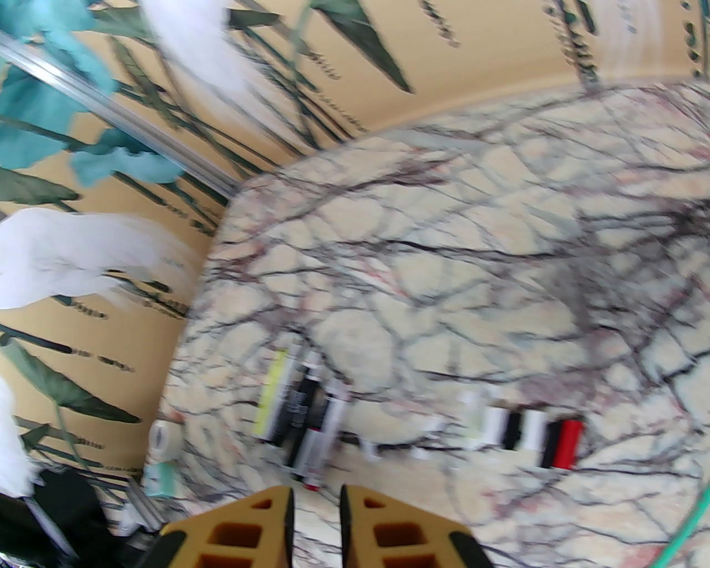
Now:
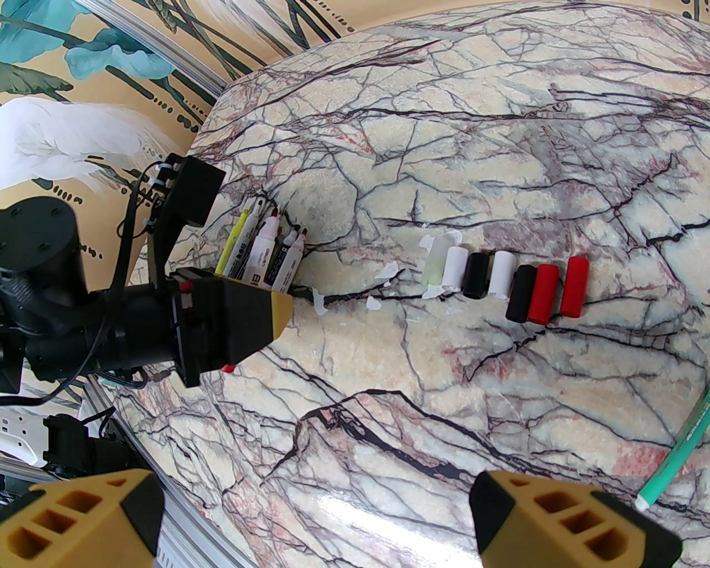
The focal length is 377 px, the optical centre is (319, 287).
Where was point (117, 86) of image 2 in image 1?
[125, 192]
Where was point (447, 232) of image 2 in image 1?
[485, 387]
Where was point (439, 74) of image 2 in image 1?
[466, 199]
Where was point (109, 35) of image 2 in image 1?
[111, 136]
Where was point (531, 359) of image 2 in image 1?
[556, 495]
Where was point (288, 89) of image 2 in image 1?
[307, 205]
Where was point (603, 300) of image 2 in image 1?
[619, 441]
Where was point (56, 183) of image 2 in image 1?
[77, 300]
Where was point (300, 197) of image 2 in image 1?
[339, 340]
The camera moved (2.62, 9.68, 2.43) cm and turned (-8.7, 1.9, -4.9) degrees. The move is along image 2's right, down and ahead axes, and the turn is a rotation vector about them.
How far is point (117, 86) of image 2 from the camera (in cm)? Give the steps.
In image 1: (125, 192)
Lens distortion: too large to triangulate
Estimated depth: about 62.3 cm
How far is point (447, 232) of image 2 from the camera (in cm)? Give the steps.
In image 1: (485, 387)
Lens distortion: too large to triangulate
Estimated depth: about 28.5 cm
